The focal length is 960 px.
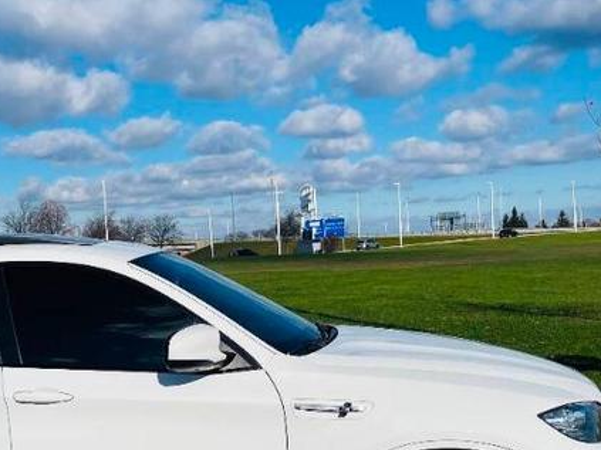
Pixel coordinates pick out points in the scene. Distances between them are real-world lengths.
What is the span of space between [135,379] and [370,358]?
3.31 ft

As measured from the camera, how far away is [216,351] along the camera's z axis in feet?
12.1

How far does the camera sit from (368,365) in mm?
3971

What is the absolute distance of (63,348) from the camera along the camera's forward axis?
384 cm

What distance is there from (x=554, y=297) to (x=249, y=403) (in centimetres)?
2304

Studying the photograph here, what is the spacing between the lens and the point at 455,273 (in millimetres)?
45230

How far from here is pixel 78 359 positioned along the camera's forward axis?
3.81 metres

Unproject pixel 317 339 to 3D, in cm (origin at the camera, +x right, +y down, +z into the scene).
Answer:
(8, 54, 452)

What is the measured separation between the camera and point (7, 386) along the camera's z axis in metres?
3.70

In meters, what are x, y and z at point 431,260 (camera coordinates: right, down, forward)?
(8.72, 2.49, 66.73)

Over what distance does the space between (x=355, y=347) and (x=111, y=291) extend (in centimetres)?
115

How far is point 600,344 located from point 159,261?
10.7 metres

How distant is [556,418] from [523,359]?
711 millimetres

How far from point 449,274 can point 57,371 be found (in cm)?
4094

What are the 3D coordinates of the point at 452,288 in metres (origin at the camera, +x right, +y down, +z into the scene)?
(4.86, 2.12, 31.97)

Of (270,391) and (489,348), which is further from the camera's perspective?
(489,348)

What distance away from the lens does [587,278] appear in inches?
1395

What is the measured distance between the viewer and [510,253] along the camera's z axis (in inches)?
2870

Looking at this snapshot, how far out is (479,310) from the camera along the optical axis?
71.5 feet
